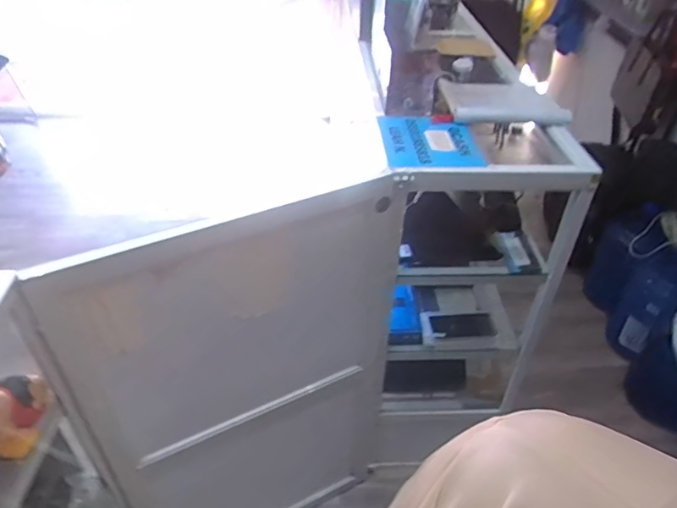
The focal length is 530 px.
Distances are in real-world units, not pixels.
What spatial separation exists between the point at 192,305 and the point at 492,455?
0.78m

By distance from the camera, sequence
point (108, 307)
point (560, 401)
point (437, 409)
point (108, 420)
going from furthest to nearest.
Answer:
1. point (560, 401)
2. point (437, 409)
3. point (108, 420)
4. point (108, 307)

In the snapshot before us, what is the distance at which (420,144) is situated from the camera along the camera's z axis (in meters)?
1.04

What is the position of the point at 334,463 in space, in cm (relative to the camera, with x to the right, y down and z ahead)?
(-1.1, 59.6, 150.7)

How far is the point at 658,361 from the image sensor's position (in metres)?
1.50

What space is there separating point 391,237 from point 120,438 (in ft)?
2.07

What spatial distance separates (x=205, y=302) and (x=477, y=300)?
2.367 ft

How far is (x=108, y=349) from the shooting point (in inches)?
33.75

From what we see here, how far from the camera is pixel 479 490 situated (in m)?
0.24

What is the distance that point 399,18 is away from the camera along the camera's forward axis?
42.47 inches

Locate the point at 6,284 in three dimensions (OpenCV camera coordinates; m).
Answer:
(-0.427, 0.040, 0.682)

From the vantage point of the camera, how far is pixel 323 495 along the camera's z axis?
1512 mm

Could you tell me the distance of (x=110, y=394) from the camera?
0.91 meters

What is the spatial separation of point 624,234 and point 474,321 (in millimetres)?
895

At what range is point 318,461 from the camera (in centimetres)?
149.8

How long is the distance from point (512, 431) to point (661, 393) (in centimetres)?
156.5

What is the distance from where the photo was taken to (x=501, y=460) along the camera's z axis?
0.783 feet

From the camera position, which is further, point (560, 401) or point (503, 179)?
point (560, 401)

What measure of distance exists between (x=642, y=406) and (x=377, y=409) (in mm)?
838

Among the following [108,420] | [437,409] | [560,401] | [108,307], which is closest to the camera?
[108,307]

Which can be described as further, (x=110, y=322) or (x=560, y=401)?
(x=560, y=401)

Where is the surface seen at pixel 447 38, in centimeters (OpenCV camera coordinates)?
(31.7, -62.7, 154.3)

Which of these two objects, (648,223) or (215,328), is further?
(648,223)
